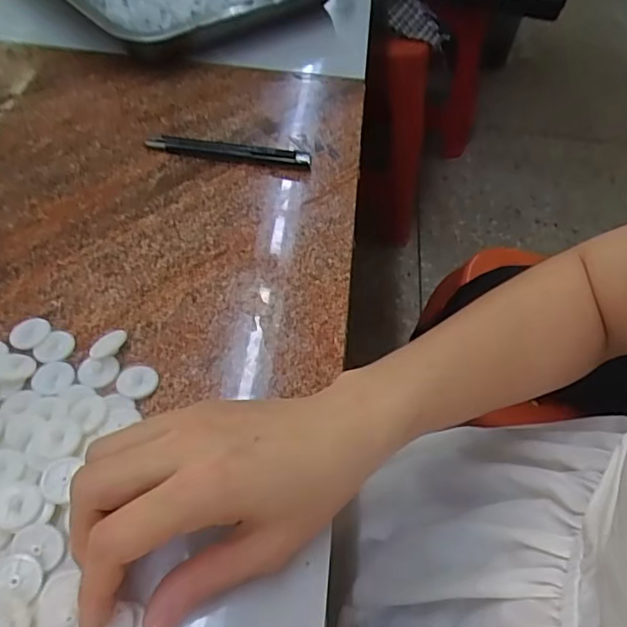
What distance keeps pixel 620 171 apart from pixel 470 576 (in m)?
1.93

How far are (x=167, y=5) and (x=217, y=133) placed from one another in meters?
0.16

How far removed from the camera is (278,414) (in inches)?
10.11

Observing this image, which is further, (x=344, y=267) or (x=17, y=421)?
(x=344, y=267)

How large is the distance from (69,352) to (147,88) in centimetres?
28.6

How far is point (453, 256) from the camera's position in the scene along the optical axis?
1451 millimetres

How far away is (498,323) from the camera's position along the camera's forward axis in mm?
323

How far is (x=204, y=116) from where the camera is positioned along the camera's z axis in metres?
0.48

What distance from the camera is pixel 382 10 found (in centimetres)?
105.9

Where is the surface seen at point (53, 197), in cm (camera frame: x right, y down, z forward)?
(-19.1, -8.6, 41.0)

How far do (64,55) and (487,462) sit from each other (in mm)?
526

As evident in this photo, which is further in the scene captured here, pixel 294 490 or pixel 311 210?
pixel 311 210

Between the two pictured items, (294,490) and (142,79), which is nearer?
(294,490)

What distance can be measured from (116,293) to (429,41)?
41.38 inches

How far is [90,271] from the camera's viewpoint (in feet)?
1.21

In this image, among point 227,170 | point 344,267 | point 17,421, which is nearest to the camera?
point 17,421

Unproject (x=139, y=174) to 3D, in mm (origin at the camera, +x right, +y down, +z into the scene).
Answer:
(-135, -108, 431)

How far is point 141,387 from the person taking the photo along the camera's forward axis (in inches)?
12.35

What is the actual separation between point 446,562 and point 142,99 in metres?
0.44

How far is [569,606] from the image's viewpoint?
10.26 inches

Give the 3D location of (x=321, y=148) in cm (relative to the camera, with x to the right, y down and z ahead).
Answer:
(0.7, -14.0, 46.4)

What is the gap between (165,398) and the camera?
1.036 ft

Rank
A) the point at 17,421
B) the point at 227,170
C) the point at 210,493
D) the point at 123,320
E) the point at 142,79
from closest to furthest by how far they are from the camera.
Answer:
the point at 210,493 < the point at 17,421 < the point at 123,320 < the point at 227,170 < the point at 142,79
